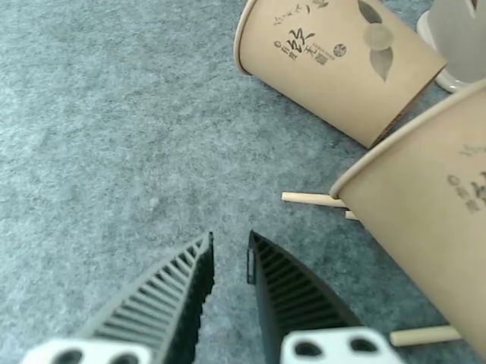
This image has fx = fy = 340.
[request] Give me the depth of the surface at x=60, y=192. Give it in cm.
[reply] Approx. 16.5 centimetres.
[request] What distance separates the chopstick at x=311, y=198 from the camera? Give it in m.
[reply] Approx. 0.159 metres.
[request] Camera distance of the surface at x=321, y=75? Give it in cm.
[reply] Approx. 13.9 centimetres.
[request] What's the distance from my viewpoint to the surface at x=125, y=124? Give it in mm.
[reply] Approx. 177 millimetres.
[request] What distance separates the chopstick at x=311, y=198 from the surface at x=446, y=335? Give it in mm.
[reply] Approx. 77 millimetres.
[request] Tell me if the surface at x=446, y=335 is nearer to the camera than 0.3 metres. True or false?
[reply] True.
